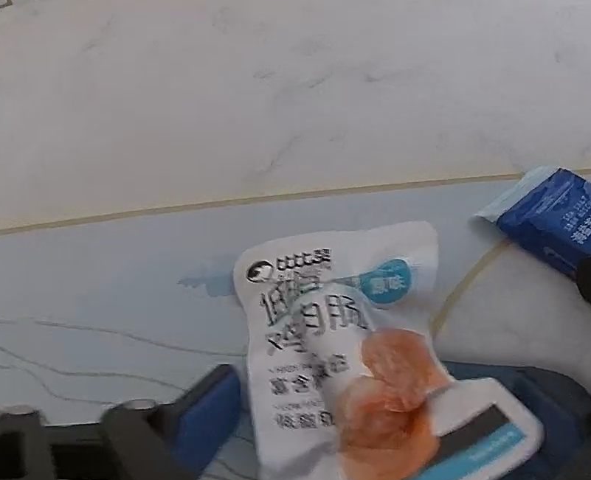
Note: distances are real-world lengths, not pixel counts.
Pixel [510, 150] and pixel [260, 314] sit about 14 cm from each other.
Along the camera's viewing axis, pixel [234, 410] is 14 cm out.
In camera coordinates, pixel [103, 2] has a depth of 41 cm.
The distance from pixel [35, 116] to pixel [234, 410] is 24 cm.
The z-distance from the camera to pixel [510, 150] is 24 cm.
